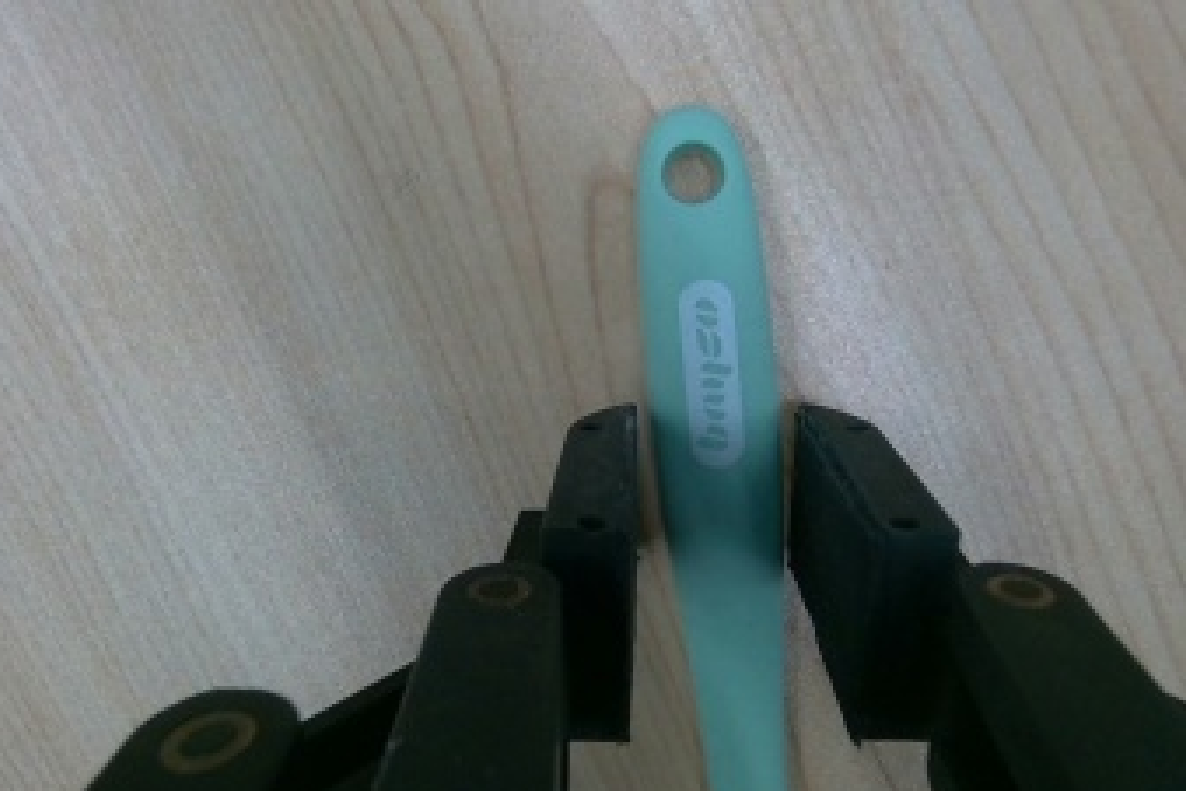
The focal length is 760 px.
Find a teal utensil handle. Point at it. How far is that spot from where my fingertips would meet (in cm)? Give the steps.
Where the fingertips would meet: at (712, 463), depth ≈ 11.2 cm
Teal utensil handle: at (701, 285), depth ≈ 10.2 cm
Forward = object depth − fingertip depth = 10.2 − 11.2 = -1.0 cm
Right of the fingertips ≈ -0.2 cm
Down from the fingertips ≈ -2.4 cm
Straight-line distance = √(forward² + right² + down²) = √((-1.0)² + (-0.2)² + (-2.4)²) = 2.6 cm
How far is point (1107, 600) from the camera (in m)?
0.114
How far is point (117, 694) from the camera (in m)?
0.117
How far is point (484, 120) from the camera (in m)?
0.103
